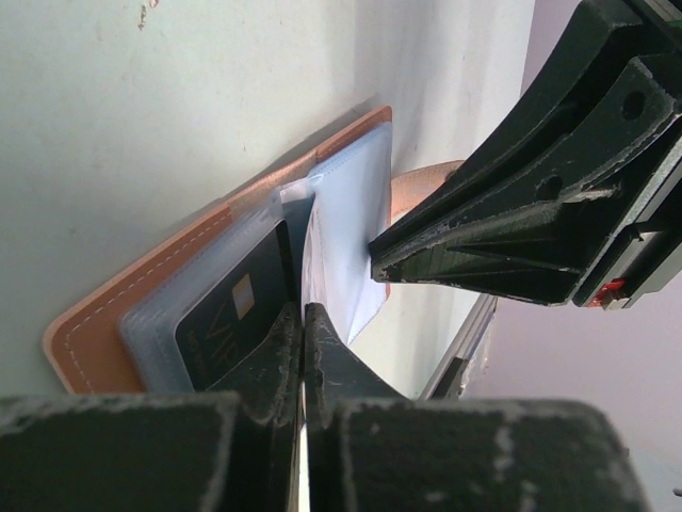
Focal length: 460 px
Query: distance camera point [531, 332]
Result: 67.9 cm
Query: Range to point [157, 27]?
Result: 9.6 cm
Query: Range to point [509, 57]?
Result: 41.4 cm
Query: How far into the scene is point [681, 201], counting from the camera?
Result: 15.1 cm
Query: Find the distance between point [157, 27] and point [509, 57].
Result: 39.0 cm
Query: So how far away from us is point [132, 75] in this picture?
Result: 9.3 cm
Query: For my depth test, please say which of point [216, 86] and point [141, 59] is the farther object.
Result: point [216, 86]
